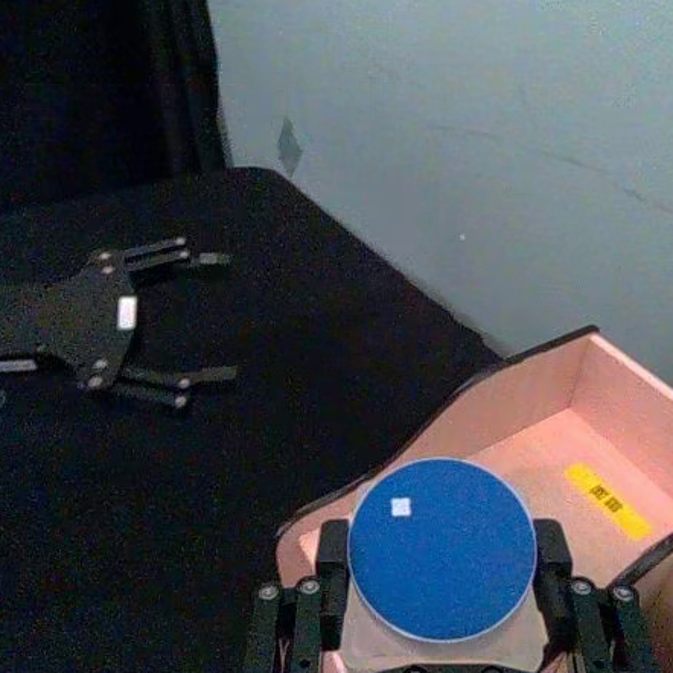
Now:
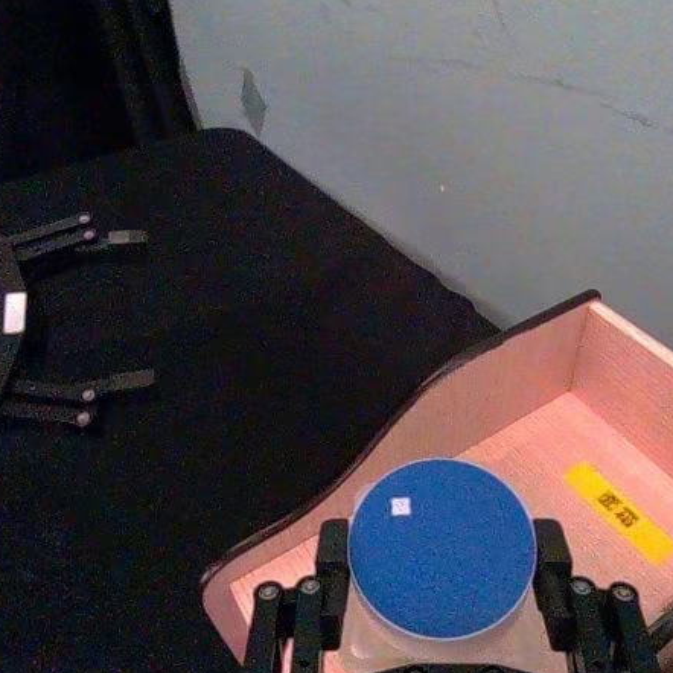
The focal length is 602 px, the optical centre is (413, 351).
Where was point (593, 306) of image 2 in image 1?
[592, 338]
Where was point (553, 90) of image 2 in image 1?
[565, 165]
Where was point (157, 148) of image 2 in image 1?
[197, 181]
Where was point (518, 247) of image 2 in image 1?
[526, 290]
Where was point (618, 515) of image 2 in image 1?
[607, 503]
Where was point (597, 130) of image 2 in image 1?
[600, 199]
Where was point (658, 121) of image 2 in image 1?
[649, 196]
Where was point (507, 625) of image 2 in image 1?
moved
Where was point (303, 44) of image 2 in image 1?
[345, 104]
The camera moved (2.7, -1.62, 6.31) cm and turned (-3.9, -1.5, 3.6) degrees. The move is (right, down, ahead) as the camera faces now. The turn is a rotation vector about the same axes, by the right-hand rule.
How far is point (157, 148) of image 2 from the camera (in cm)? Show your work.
Match in image 1: (197, 181)
Lens distortion: small
With the camera's turn undone = (197, 181) rotated by (3.9, 1.5, -3.6) degrees = (199, 151)
Disparity in x = 199 - 157 = 42 px
Pixels from centre = 199 - 413 = -214 px
Depth = (focal length · move right - pixels from centre · move ahead) / disparity = (602 · 2.7 - (-214) · 6.31) / 42 = (1625.4 - (-1350.34)) / 42 = 2975.74 / 42 = 70.9 cm
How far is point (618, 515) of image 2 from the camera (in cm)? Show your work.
Match in image 1: (607, 503)
Lens distortion: small
With the camera's turn undone = (607, 503) rotated by (3.9, 1.5, -3.6) degrees = (630, 448)
Disparity in y = 448 - 515 = -67 px
Pixels from centre = 448 - 351 = 97 px
Depth = (focal length · move down - pixels from centre · move ahead) / disparity = (602 · (-1.62) - 97 · 6.31) / (-67) = (-975.24 - 612.07) / (-67) = -1587.31 / (-67) = 23.7 cm
